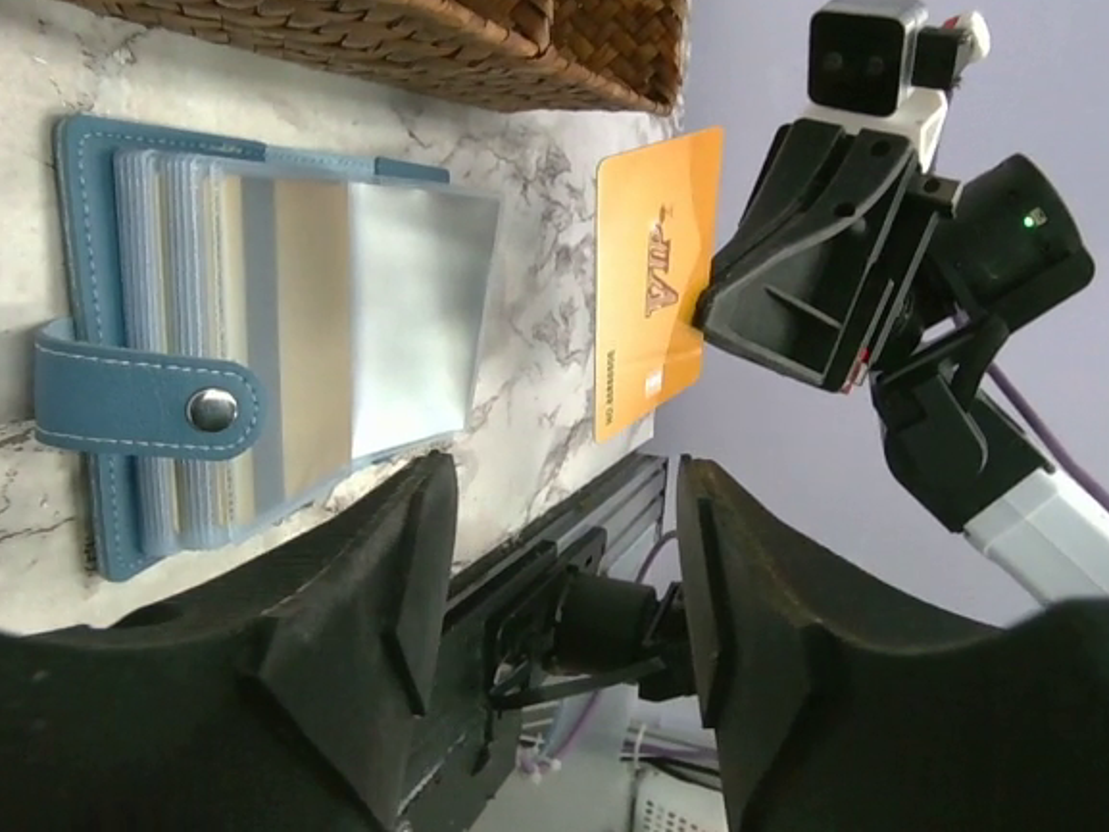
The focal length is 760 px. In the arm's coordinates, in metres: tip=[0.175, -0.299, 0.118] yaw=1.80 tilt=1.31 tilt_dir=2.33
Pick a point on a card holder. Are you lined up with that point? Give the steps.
Card holder: at (116, 400)
Where the gripper would land, going straight down: (272, 432)
Offset right in the image ~ -0.021 m
Offset up in the image ~ 0.014 m
Image right, in the arm's axes = (cos(yaw), sin(yaw)) = (cos(1.80), sin(1.80)) = (-0.227, 0.974)
Image up, in the arm's axes = (-sin(yaw), cos(yaw)) = (-0.974, -0.227)
Move = offset right * image right + offset up * image up = -0.021 * (-0.227, 0.974) + 0.014 * (-0.974, -0.227) = (-0.009, -0.024) m
Target = tip + move = (0.175, -0.299) + (-0.009, -0.024) = (0.166, -0.323) m
Distance to move = sqrt((-0.009)**2 + (-0.024)**2) = 0.026 m
Lined up (within 0.02 m)? 0.026 >= 0.02, so no
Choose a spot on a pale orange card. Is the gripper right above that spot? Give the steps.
Pale orange card: at (658, 189)
Where the gripper would land, going straight down: (272, 432)
Offset right in the image ~ 0.080 m
Offset up in the image ~ 0.046 m
Image right, in the arm's axes = (cos(yaw), sin(yaw)) = (cos(1.80), sin(1.80)) = (-0.227, 0.974)
Image up, in the arm's axes = (-sin(yaw), cos(yaw)) = (-0.974, -0.227)
Move = offset right * image right + offset up * image up = 0.080 * (-0.227, 0.974) + 0.046 * (-0.974, -0.227) = (-0.063, 0.067) m
Target = tip + move = (0.175, -0.299) + (-0.063, 0.067) = (0.112, -0.232) m
Distance to move = sqrt((-0.063)**2 + 0.067**2) = 0.092 m
Lined up (within 0.02 m)? 0.092 >= 0.02, so no
